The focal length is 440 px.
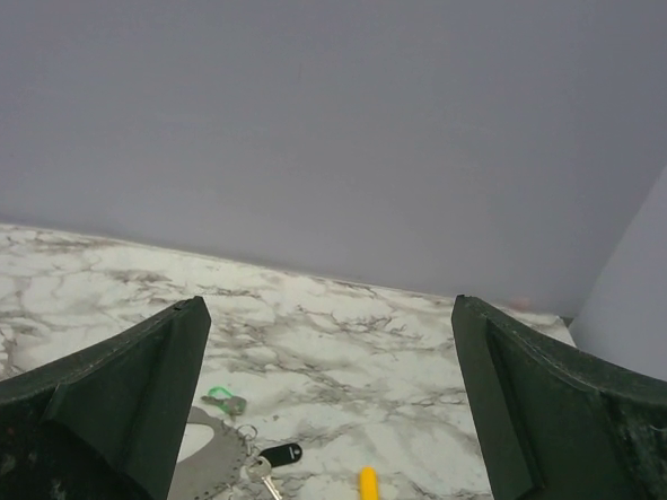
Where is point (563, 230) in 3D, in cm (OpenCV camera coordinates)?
(36.8, -3.1, 69.2)

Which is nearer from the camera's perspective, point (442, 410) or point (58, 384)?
point (58, 384)

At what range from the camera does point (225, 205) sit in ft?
2.370

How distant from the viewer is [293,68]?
0.594 metres

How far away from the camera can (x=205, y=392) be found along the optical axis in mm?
540

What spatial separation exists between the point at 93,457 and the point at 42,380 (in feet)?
0.058

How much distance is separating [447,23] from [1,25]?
585mm

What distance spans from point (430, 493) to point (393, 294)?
341 mm

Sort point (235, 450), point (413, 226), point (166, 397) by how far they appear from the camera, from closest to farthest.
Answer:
point (166, 397), point (235, 450), point (413, 226)

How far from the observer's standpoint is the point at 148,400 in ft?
0.352

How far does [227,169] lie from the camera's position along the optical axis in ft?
2.254

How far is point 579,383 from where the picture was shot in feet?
0.242

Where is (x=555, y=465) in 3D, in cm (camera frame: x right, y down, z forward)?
(4.0, 3.9, 7.7)

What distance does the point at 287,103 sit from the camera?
0.622m

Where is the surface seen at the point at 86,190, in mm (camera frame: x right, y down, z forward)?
(-403, -98, 728)

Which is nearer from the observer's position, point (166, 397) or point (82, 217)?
point (166, 397)

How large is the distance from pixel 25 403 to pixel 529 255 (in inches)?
29.72

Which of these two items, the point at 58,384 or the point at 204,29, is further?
the point at 204,29

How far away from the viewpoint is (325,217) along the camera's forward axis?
718 millimetres

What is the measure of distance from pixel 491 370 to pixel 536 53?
22.40 inches

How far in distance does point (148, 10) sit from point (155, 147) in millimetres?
188

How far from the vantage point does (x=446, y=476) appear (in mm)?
493

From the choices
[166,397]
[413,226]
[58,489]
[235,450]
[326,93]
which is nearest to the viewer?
[58,489]
